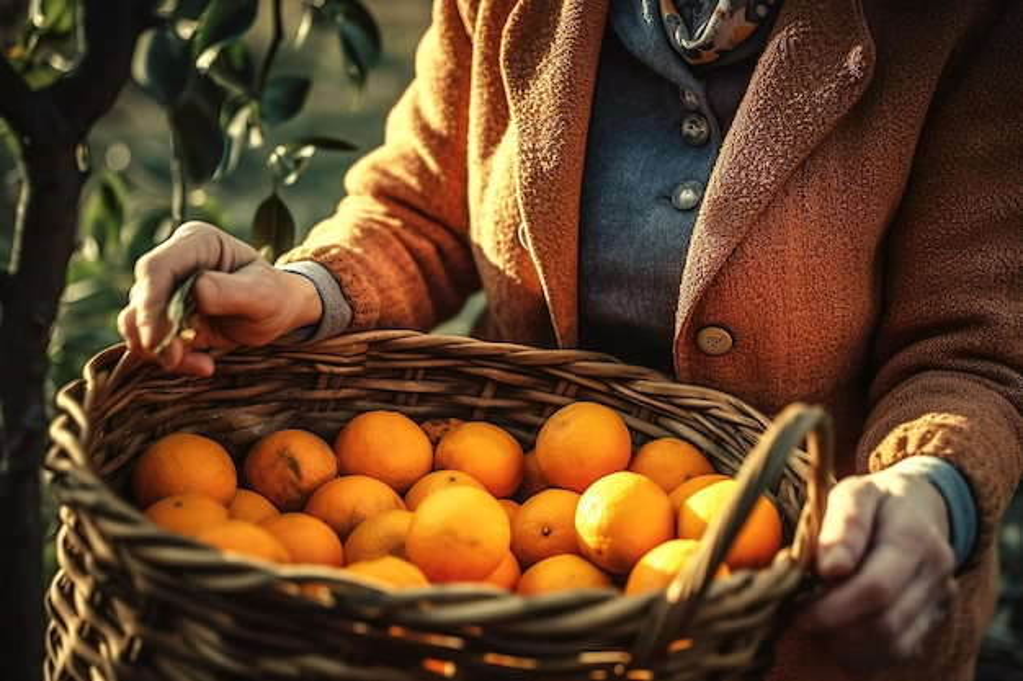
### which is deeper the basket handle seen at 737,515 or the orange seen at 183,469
Farther: the orange

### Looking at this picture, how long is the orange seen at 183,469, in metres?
Looks like 0.075 metres.

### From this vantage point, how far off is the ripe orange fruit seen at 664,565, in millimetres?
About 1018 millimetres.

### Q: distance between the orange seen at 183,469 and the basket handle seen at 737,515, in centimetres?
I'd say 43.6 centimetres.

